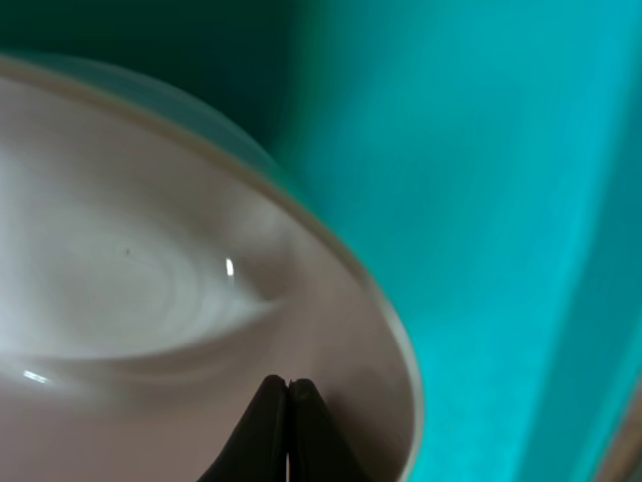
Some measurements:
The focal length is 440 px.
[request] how far away is the point at (207,435) from the camera in this shot
Measure in mm. Just the number.
[reply] 122
[request] Estimate the true distance between the point at (626,425) and the point at (207,435). Measure in mm. Just the number.
[reply] 153
[request] Which has the larger depth value, the point at (331,362) or the point at (626,425)?
[reply] point at (626,425)
[request] Given 300 millimetres, is the point at (135,398) nearer the camera than that? (Y/N)
[reply] Y
[request] what is distance of the point at (76,154) to the camera
Measure in mm. Just the number.
[reply] 84
[request] Tell me how far it is between the point at (67,255) and the point at (337,48). Measure in mm. Just the number.
[reply] 75
[request] What is the Euclidean distance between the point at (135,398) and the point at (76,154) in mm? Just the number.
[reply] 73
[request] What depth would a depth sensor at the camera report for the point at (67,255) in mm? Just the number.
[reply] 97
